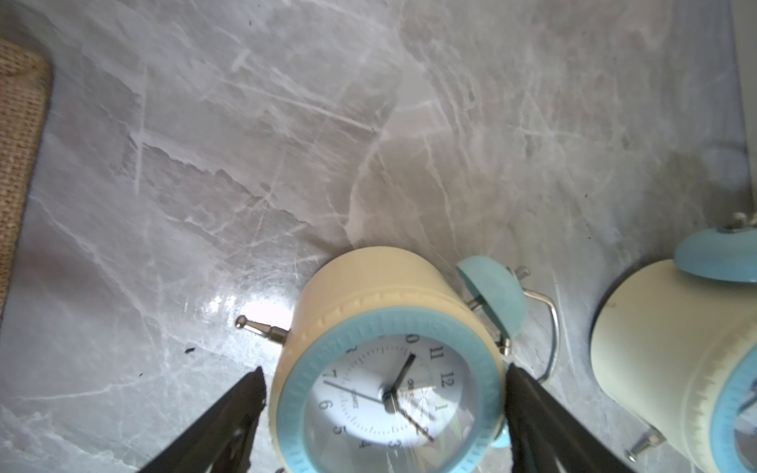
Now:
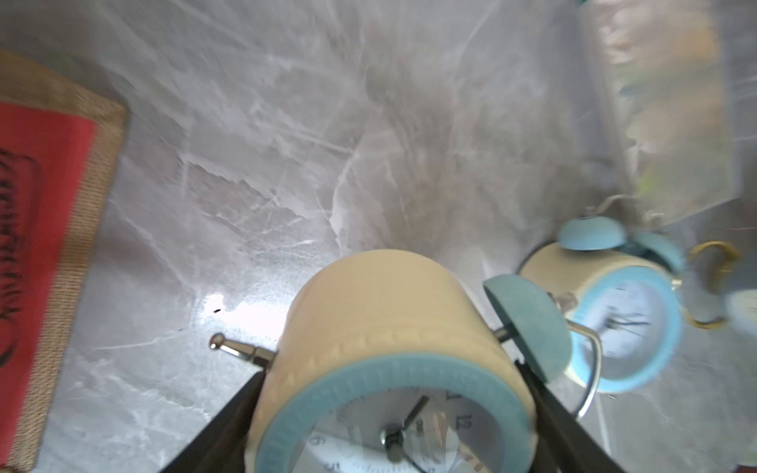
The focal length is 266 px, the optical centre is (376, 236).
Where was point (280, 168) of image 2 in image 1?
[276, 153]
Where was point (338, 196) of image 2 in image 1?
[357, 193]
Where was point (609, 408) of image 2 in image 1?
out of view
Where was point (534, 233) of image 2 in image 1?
[628, 248]
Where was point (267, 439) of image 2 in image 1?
moved
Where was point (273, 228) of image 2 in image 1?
[265, 238]
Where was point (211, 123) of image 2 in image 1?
[174, 86]
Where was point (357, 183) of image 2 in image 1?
[384, 175]
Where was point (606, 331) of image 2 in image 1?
out of view
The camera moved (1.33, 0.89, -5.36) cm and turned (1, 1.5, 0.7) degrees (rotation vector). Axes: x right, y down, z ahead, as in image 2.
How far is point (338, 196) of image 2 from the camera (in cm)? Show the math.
Same point in image 1: (357, 193)
Lens distortion: small
With the camera's turn undone = (357, 193) rotated by (-1, -1.5, -0.7) degrees = (350, 198)
Disparity in x = 350 - 338 = 12 px
Pixels from centre = 350 - 376 = -26 px
Depth = (focal length × move right - pixels from centre × move ahead) / disparity = (266 × 1.33 - (-26) × (-5.36)) / 12 = (353.78 - 139.36) / 12 = 214.42 / 12 = 17.9 cm
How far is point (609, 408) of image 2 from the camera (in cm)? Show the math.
Same point in image 1: out of view, so can't triangulate
Estimated depth ≈ 23.9 cm
